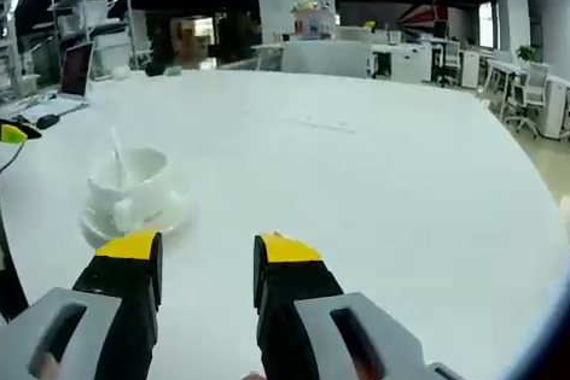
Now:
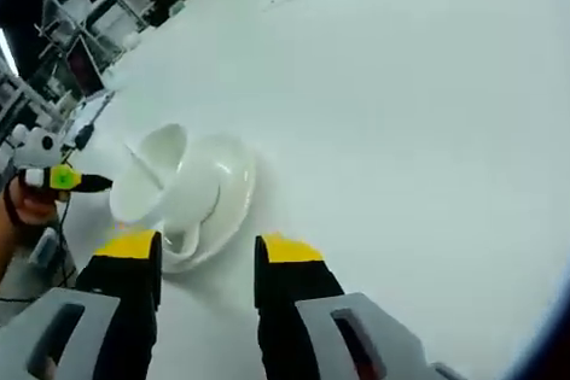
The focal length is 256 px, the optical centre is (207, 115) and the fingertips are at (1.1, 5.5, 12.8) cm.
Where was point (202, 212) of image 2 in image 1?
[144, 216]
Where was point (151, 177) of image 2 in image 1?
[122, 175]
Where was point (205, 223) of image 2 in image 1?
[143, 224]
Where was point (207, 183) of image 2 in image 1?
[157, 200]
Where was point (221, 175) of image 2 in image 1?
[168, 200]
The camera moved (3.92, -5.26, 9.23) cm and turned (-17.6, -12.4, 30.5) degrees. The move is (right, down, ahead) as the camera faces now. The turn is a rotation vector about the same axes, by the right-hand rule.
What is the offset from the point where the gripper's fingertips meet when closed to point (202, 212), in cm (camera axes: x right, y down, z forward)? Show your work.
Match in image 1: (144, 216)
Lens distortion: small
Corrected for the turn = (144, 216) rotated by (17.6, 12.4, -30.5) degrees = (236, 137)
Shift in y = 137 - 212 = -75 px
Pixels from centre = 137 - 115 = 22 px
Depth = (focal length × move down - pixels from centre × move ahead) / shift = (256 × (-5.26) - 22 × 9.23) / (-75) = (-1346.56 - 203.06) / (-75) = -1549.62 / (-75) = 20.7 cm
Right of the camera ≈ -0.4 cm
Down from the camera ≈ 8.3 cm
Offset = (right, down, depth) - fingertips = (-0.4, 8.3, 20.7) - (1.1, 5.5, 12.8) = (-1.5, 2.8, 7.9) cm
Would the fingertips close on that exact spot? no
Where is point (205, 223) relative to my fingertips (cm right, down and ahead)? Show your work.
Match in image 1: (143, 224)
Lens distortion: small
Corrected for the turn = (143, 224) rotated by (17.6, 12.4, -30.5) degrees = (239, 144)
Shift in y = 144 - 223 = -79 px
Pixels from centre = 144 - 115 = 29 px
Depth = (focal length × move down - pixels from centre × move ahead) / shift = (256 × (-5.26) - 29 × 9.23) / (-79) = (-1346.56 - 267.67) / (-79) = -1614.23 / (-79) = 20.4 cm
Right of the camera ≈ -0.1 cm
Down from the camera ≈ 9.3 cm
Offset = (right, down, depth) - fingertips = (-0.1, 9.3, 20.4) - (1.1, 5.5, 12.8) = (-1.2, 3.8, 7.6) cm
Would the fingertips close on that exact spot? no
